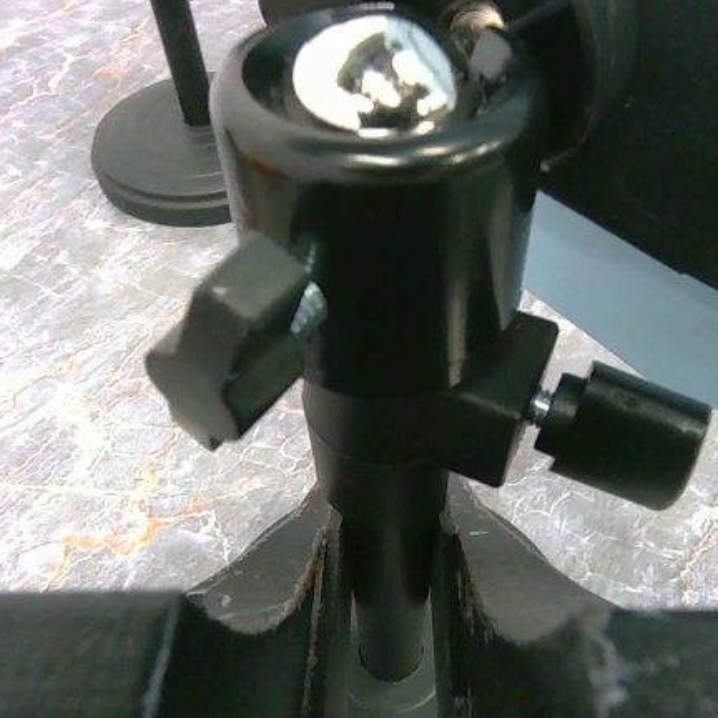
- Must the jaws be moved left so they line up with the stand located at 157,168? Yes or no?
- Yes
- Along the approach direction, how far is the stand located at 157,168 past the fingertips? A rough figure will do. Tell me briefly.
- 0.19 m forward.
